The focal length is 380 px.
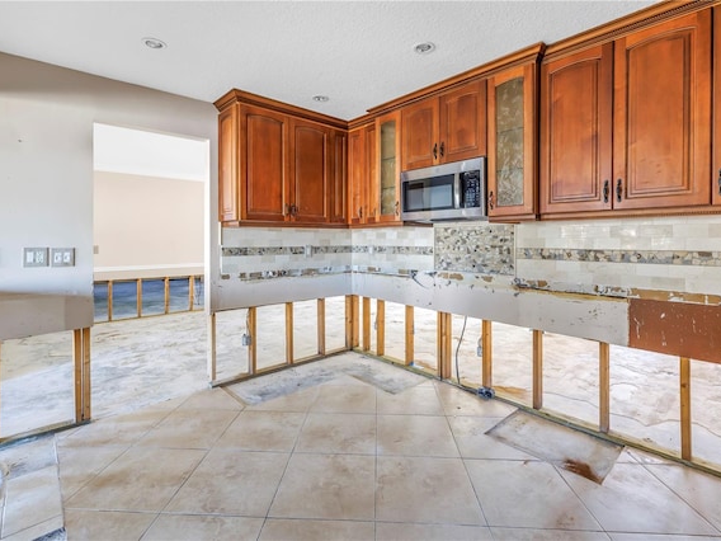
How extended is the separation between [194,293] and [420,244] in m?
5.66

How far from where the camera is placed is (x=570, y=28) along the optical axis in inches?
82.0

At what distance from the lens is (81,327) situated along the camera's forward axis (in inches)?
104

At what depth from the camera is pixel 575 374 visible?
3.82 m

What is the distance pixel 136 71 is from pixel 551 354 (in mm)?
4802

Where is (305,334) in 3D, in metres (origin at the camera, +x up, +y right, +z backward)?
(-0.91, -0.79, -5.38)

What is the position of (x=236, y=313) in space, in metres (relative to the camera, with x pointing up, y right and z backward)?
(-0.80, -2.31, -7.06)

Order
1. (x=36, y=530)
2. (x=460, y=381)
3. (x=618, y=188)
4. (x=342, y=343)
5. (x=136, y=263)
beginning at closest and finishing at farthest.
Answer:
1. (x=36, y=530)
2. (x=618, y=188)
3. (x=460, y=381)
4. (x=342, y=343)
5. (x=136, y=263)

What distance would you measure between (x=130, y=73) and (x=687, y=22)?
3.25 m

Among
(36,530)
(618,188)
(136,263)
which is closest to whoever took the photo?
(36,530)

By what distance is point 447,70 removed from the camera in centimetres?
259

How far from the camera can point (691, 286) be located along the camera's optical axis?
1.99 m

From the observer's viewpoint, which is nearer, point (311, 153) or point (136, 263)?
point (311, 153)

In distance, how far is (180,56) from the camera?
2356 mm

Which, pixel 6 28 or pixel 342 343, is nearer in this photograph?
pixel 6 28

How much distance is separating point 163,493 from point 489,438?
1.90 metres

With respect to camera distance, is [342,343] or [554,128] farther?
[342,343]

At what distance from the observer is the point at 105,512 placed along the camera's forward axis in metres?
1.78

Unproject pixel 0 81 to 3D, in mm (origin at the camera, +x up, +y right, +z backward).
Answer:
(1149, -2193, -2312)

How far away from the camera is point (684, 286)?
2007 mm

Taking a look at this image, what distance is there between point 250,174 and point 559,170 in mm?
2244

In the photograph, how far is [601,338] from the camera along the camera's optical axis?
2300 millimetres

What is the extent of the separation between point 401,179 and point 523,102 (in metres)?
1.06
